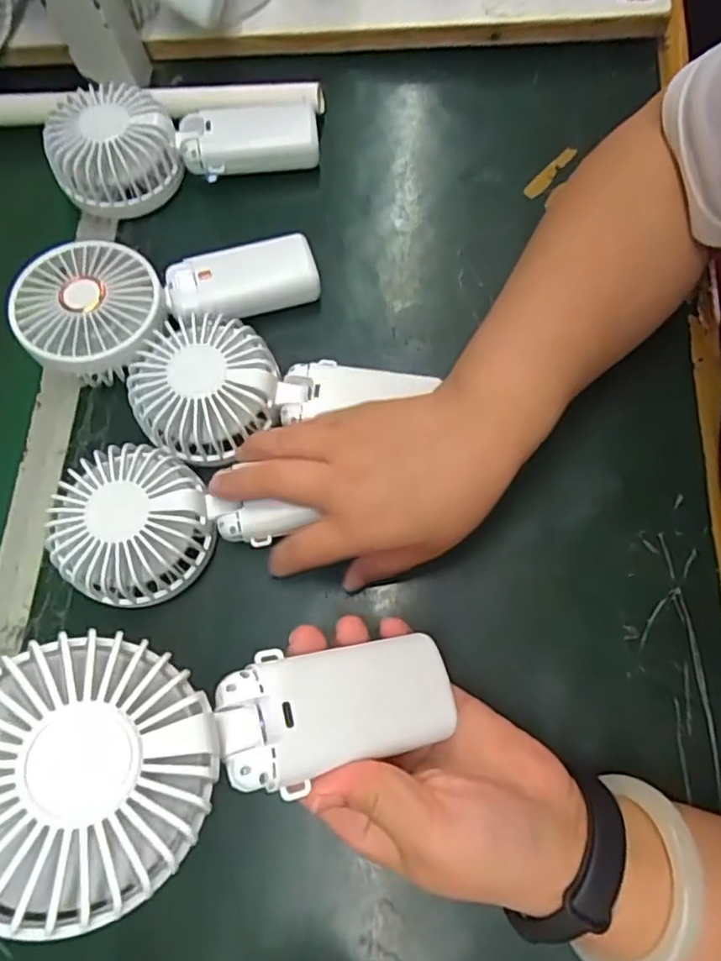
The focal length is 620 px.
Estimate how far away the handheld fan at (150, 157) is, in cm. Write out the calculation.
Edges: (44, 151), (320, 151)
Actual size ≈ 19.6 cm
Size in the image = 320 - 44 = 276 px
Depth = focal length * actual size / size in the image = 620 * 19.6 / 276 = 44.0 cm
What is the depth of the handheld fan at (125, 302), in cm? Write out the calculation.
Edges: (7, 310), (319, 298)
Actual size ≈ 20.0 cm
Size in the image = sqrt((319 - 7)^2 + (310 - 298)^2) = 312 px
Depth = focal length * actual size / size in the image = 620 * 20.0 / 312 = 39.7 cm
